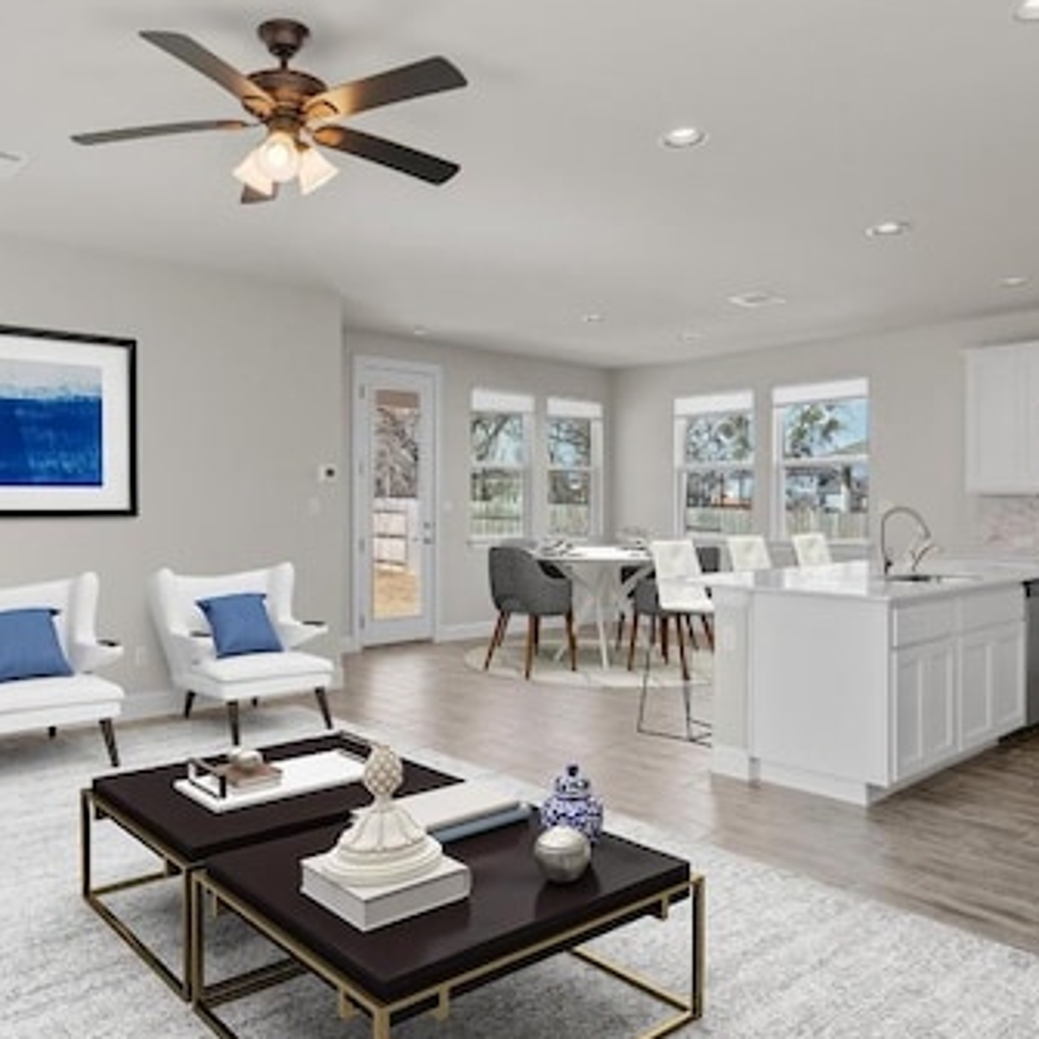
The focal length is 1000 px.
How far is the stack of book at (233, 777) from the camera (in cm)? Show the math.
Endpoints: (186, 773), (280, 780)
Actual size ~ 27.0 cm
Apparent size = sqrt((280 - 186)**2 + (780 - 773)**2) = 94 px
Depth = focal length * actual size / apparent size = 1000 * 27.0 / 94 = 287.2 cm
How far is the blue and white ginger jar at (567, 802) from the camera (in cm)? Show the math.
Endpoints: (578, 764), (578, 832)
Actual size ~ 15.9 cm
Apparent size = 832 - 764 = 68 px
Depth = focal length * actual size / apparent size = 1000 * 15.9 / 68 = 233.8 cm
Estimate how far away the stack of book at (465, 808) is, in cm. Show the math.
Endpoints: (417, 823), (523, 795)
Actual size ~ 27.6 cm
Apparent size = sqrt((523 - 417)**2 + (823 - 795)**2) = 110 px
Depth = focal length * actual size / apparent size = 1000 * 27.6 / 110 = 250.9 cm
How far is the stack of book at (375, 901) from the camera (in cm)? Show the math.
Endpoints: (299, 890), (470, 893)
Actual size ~ 34.9 cm
Apparent size = sqrt((470 - 299)**2 + (893 - 890)**2) = 171 px
Depth = focal length * actual size / apparent size = 1000 * 34.9 / 171 = 204.1 cm
